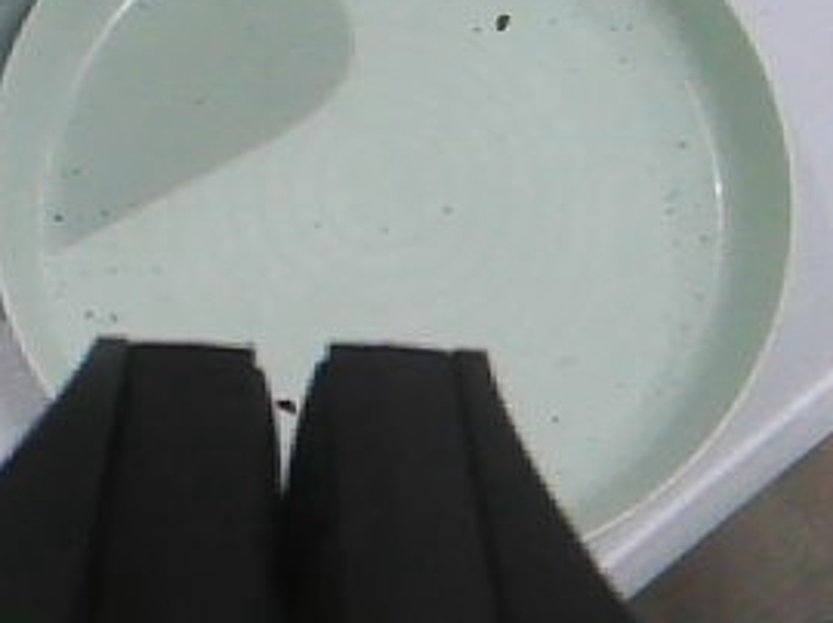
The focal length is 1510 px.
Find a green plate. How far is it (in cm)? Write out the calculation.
Location: (368, 84)
Opposite edges: (18, 44), (787, 248)
Size in the image = √((787 − 18)² + (248 − 44)²) = 796 px
Actual size ≈ 18.3 cm
Depth = focal length × actual size ÷ size in the image = 1510 × 18.3 ÷ 796 = 34.7 cm
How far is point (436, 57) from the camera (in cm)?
37.3
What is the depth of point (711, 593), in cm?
105.8
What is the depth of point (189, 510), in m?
0.09
